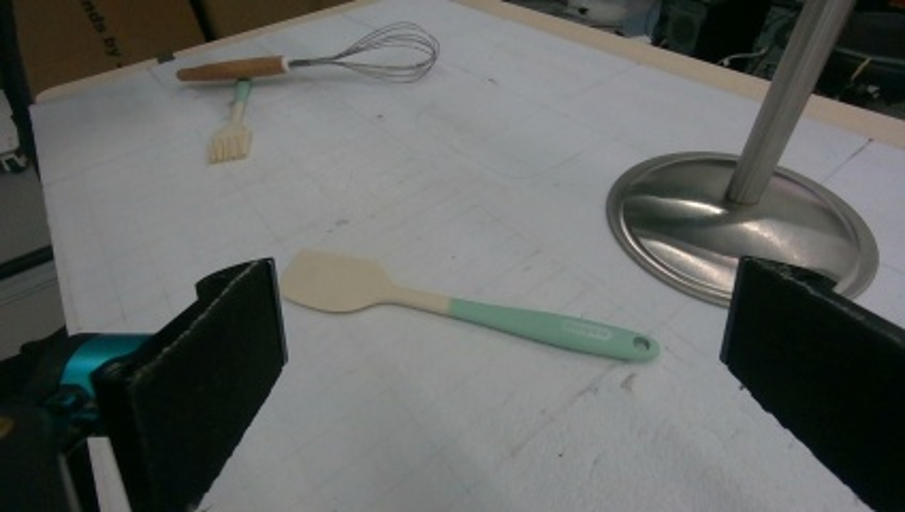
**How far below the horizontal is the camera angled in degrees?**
~44°

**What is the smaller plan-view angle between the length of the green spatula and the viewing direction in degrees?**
~71°

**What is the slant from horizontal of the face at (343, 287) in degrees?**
~1°

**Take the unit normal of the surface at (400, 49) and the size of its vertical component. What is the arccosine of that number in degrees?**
~0°

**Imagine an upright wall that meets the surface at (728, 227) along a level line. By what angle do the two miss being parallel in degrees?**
~81°

